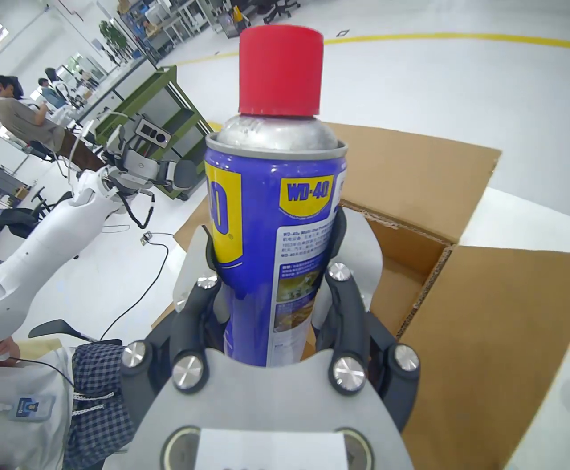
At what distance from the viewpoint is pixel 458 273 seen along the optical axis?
203 millimetres

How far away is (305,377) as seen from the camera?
0.057 metres

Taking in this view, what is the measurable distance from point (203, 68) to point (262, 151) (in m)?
4.641

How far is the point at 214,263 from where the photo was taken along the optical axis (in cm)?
10.3

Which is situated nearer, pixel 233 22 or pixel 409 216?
pixel 409 216

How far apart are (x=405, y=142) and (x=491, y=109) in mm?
1493

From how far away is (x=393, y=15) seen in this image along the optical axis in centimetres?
203.5

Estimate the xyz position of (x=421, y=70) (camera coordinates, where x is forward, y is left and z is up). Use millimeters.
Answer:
(1494, -1123, 1205)

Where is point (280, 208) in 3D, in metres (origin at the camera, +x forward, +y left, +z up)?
(0.075, -0.001, 0.007)

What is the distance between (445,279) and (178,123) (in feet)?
6.046

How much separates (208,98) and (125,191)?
3069 mm

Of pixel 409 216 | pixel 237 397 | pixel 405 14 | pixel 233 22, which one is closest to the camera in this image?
pixel 237 397

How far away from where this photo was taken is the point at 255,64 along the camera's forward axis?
6.8 cm

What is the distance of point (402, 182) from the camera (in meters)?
0.275

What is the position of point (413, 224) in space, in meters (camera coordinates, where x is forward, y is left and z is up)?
(0.258, -0.172, 0.004)

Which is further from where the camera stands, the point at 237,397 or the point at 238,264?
the point at 238,264

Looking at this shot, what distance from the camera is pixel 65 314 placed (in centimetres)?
181.4

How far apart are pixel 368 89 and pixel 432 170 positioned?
184.3 cm

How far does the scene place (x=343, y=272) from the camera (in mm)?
79

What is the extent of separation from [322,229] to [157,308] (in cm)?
166.0

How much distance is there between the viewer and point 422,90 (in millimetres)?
1404

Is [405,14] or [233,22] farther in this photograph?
[233,22]

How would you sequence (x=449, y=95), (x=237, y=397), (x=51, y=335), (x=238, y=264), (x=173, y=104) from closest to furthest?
(x=237, y=397), (x=238, y=264), (x=51, y=335), (x=449, y=95), (x=173, y=104)
